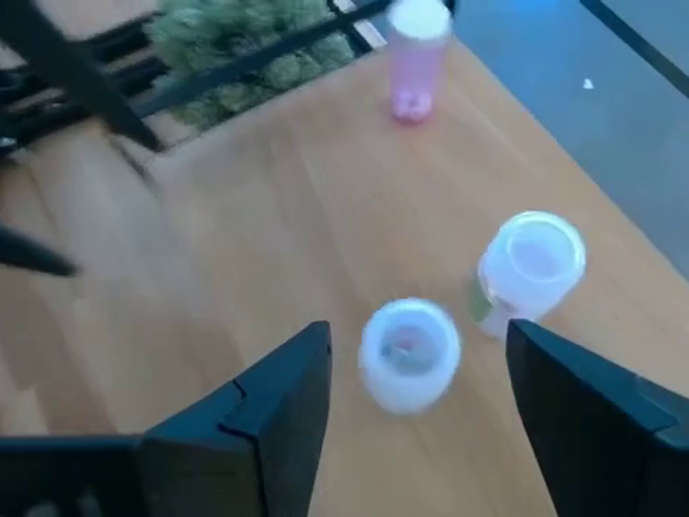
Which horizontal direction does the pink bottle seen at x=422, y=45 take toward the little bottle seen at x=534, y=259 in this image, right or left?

right

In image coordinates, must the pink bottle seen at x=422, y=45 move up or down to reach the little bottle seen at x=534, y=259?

down

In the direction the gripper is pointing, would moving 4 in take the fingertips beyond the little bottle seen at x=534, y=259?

yes

